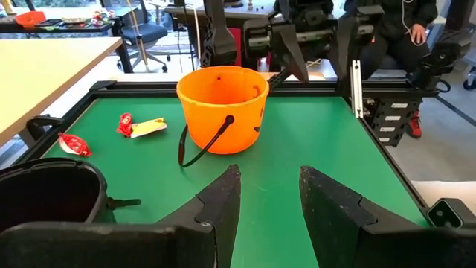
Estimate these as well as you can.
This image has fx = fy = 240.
Measured across, the orange bucket at (222, 91) comes to 148 mm.
The distance from the camera to the yellow packet at (144, 127) comes out to 548 mm.
The Euclidean distance from the yellow packet at (144, 127) to the orange bucket at (222, 91) measures 195 mm.
